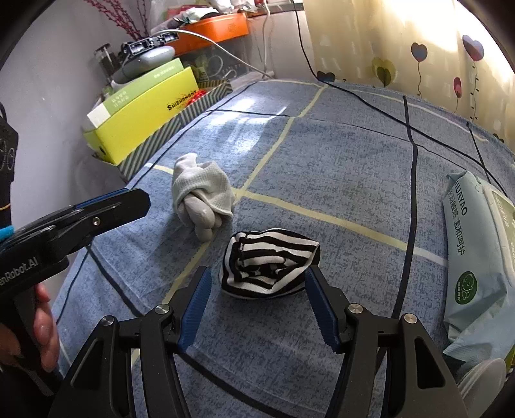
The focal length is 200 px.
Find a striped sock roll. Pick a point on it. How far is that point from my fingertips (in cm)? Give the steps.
Where the fingertips would meet: pixel (258, 273), depth ≈ 12.9 cm
Striped sock roll: pixel (268, 262), depth ≈ 12.7 cm
Forward = object depth - fingertip depth = 12.7 - 12.9 = -0.2 cm
Right of the fingertips ≈ 0.7 cm
Down from the fingertips ≈ -0.8 cm
Straight-line distance = √(forward² + right² + down²) = √((-0.2)² + 0.7² + (-0.8)²) = 1.1 cm
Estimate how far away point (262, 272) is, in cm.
13.0
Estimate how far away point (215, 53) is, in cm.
39.9
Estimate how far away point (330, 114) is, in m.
0.257
